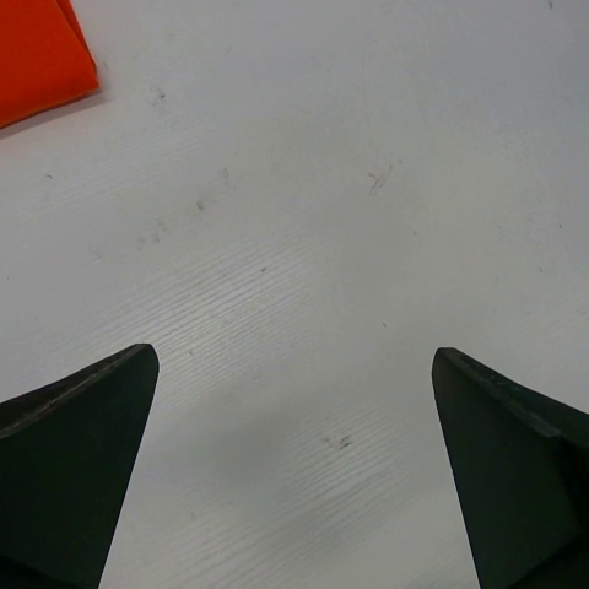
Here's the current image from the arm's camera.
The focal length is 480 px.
Is the cloth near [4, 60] located at the right of the gripper, in this picture? Answer: no
Distance the end effector must still advance to come level with the cloth? Answer: 0.225 m
